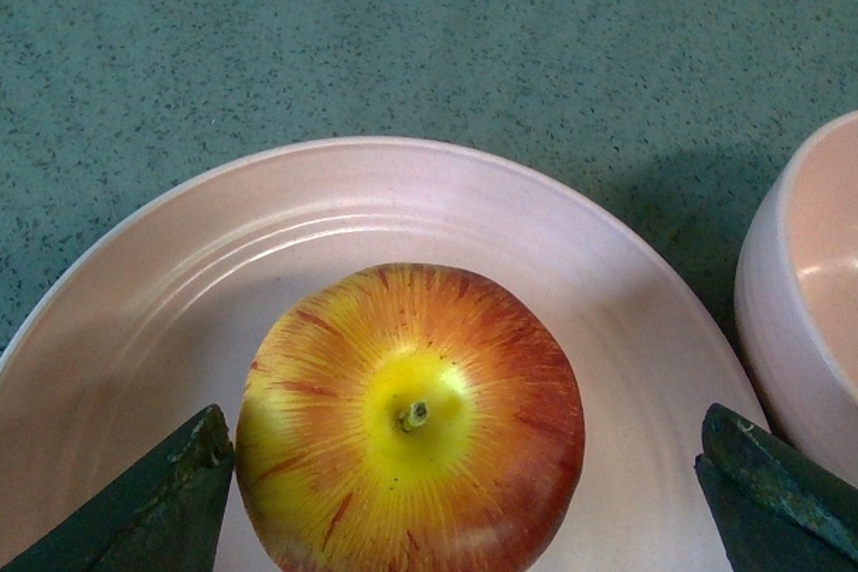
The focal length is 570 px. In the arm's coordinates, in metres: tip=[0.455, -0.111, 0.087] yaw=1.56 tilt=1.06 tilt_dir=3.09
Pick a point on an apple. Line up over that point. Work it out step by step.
Apple: at (409, 441)
Spot straight below the gripper: (453, 413)
Error right in the picture ≈ -0.008 m
Error up in the picture ≈ -0.006 m
Picture right, in the arm's axes = (cos(yaw), sin(yaw)) = (cos(1.56), sin(1.56)) = (0.011, 1.000)
Picture up, in the arm's axes = (-sin(yaw), cos(yaw)) = (-1.000, 0.011)
Move = error right × picture right + error up × picture up = -0.008 × (0.011, 1.000) + (-0.006) × (-1.000, 0.011) = (0.006, -0.008) m
Goal = tip + move = (0.455, -0.111) + (0.006, -0.008) = (0.461, -0.119) m
Length of the move = √(0.006² + (-0.008)²) = 0.010 m
Lined up already (within 0.02 m)? 0.010 < 0.02, so yes
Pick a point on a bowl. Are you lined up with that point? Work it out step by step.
Bowl: at (783, 242)
Spot straight below the gripper: (453, 413)
Error right in the picture ≈ 0.084 m
Error up in the picture ≈ 0.049 m
Picture right, in the arm's axes = (cos(yaw), sin(yaw)) = (cos(1.56), sin(1.56)) = (0.011, 1.000)
Picture up, in the arm's axes = (-sin(yaw), cos(yaw)) = (-1.000, 0.011)
Move = error right × picture right + error up × picture up = 0.084 × (0.011, 1.000) + 0.049 × (-1.000, 0.011) = (-0.048, 0.085) m
Goal = tip + move = (0.455, -0.111) + (-0.048, 0.085) = (0.407, -0.026) m
Length of the move = √((-0.048)² + 0.085²) = 0.098 m
Lined up (within 0.02 m)? 0.098 ≥ 0.02, so no
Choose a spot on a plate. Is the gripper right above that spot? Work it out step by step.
Plate: at (147, 332)
Spot straight below the gripper: (453, 413)
Error right in the picture ≈ -0.076 m
Error up in the picture ≈ 0.037 m
Picture right, in the arm's axes = (cos(yaw), sin(yaw)) = (cos(1.56), sin(1.56)) = (0.011, 1.000)
Picture up, in the arm's axes = (-sin(yaw), cos(yaw)) = (-1.000, 0.011)
Move = error right × picture right + error up × picture up = -0.076 × (0.011, 1.000) + 0.037 × (-1.000, 0.011) = (-0.038, -0.076) m
Goal = tip + move = (0.455, -0.111) + (-0.038, -0.076) = (0.417, -0.187) m
Length of the move = √((-0.038)² + (-0.076)²) = 0.085 m
Lined up (within 0.02 m)? 0.085 ≥ 0.02, so no
